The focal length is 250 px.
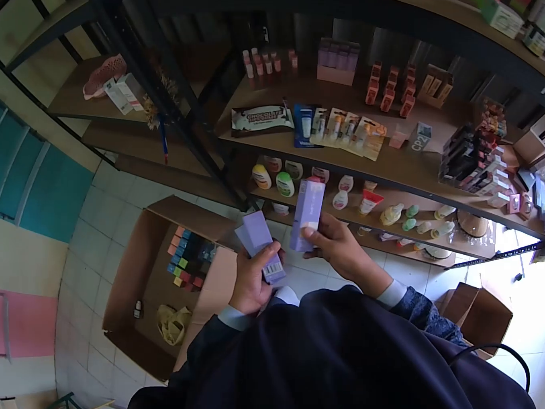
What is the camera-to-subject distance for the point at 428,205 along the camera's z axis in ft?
2.818

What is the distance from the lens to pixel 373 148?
0.560m

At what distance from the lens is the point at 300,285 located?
50.82 inches

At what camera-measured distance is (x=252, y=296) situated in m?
0.373

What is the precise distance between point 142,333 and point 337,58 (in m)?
1.161

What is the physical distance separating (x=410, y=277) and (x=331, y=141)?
1.088 m

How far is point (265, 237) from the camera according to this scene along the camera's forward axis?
1.277 ft

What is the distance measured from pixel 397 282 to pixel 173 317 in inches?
32.95

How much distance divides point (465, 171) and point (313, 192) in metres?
0.380

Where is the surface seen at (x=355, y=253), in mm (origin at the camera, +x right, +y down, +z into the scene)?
(121, 73, 348)

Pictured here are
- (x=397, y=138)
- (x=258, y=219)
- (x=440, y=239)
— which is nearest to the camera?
(x=258, y=219)

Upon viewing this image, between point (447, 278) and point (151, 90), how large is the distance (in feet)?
5.469

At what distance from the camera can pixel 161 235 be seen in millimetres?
951

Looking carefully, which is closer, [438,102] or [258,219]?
[258,219]

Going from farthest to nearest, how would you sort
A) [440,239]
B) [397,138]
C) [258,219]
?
[440,239] > [397,138] > [258,219]

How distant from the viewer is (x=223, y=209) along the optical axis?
1501 mm

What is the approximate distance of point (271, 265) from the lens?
0.381 metres

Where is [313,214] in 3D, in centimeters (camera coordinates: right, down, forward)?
(6.3, 1.5, 38.0)

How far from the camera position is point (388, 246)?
49.04 inches

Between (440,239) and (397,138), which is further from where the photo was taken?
(440,239)

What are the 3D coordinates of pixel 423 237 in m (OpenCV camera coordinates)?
(0.625, 0.139, 0.888)

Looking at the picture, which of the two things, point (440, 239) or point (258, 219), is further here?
point (440, 239)

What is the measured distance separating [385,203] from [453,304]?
2.217 feet
